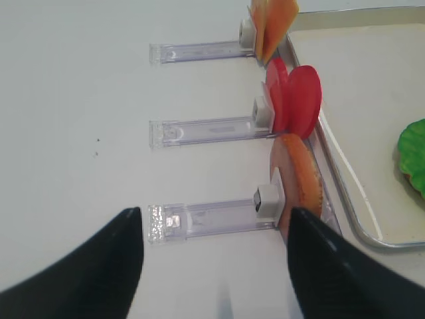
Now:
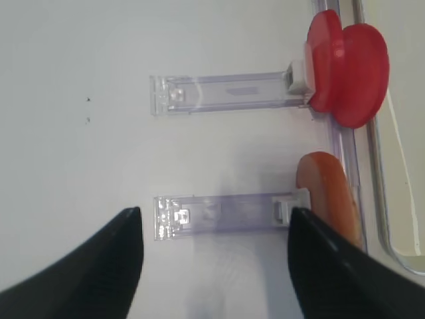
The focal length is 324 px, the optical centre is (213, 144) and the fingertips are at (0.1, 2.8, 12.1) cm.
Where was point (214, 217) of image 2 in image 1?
[202, 222]
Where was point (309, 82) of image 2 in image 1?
[269, 107]
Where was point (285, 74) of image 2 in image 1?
[253, 111]
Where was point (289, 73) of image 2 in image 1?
[255, 109]
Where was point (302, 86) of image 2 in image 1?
[265, 114]
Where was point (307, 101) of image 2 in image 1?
[271, 129]
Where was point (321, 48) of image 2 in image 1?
[274, 86]
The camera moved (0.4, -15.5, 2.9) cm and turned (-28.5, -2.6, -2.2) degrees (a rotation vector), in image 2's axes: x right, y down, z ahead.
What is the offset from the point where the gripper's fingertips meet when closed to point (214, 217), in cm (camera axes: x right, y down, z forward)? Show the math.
Match in image 1: (202, 222)
Lens distortion: small
With the camera's turn undone = (202, 222) rotated by (28.5, 2.6, 2.2) degrees = (217, 57)
Parallax in y = 57 - 217 = -160 px
Pixels from centre = 57 - 144 = -87 px
Depth = (focal length * move down - pixels from centre * move ahead) / parallax = (324 * (-15.5) - (-87) * 2.9) / (-160) = (-5022 - (-252.3)) / (-160) = -4769.7 / (-160) = 29.8 cm
Right of the camera = (x - centre x) * depth / focal length = (214 - 213) * 29.8 / 324 = 0.1 cm
Down from the camera = (y - centre y) * depth / focal length = (217 - 144) * 29.8 / 324 = 6.7 cm
Offset = (right, down, depth) - fingertips = (0.1, 6.7, 29.8) - (0.1, 2.8, 12.1) = (0.0, 3.9, 17.7) cm
Would the fingertips close on that exact spot? no
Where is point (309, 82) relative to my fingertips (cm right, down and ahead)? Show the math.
Match in image 1: (269, 107)
Lens distortion: small
With the camera's turn undone = (269, 107) rotated by (28.5, 2.6, 2.2) degrees = (304, -81)
Parallax in y = -81 - 82 = -163 px
Pixels from centre = -81 - 144 = -225 px
Depth = (focal length * move down - pixels from centre * move ahead) / parallax = (324 * (-15.5) - (-225) * 2.9) / (-163) = (-5022 - (-652.5)) / (-163) = -4369.5 / (-163) = 26.8 cm
Right of the camera = (x - centre x) * depth / focal length = (309 - 213) * 26.8 / 324 = 7.9 cm
Down from the camera = (y - centre y) * depth / focal length = (82 - 144) * 26.8 / 324 = -5.1 cm
Offset = (right, down, depth) - fingertips = (7.9, -5.1, 26.8) - (0.1, 2.8, 12.1) = (7.8, -7.9, 14.7) cm
Would the fingertips close on that exact spot? no
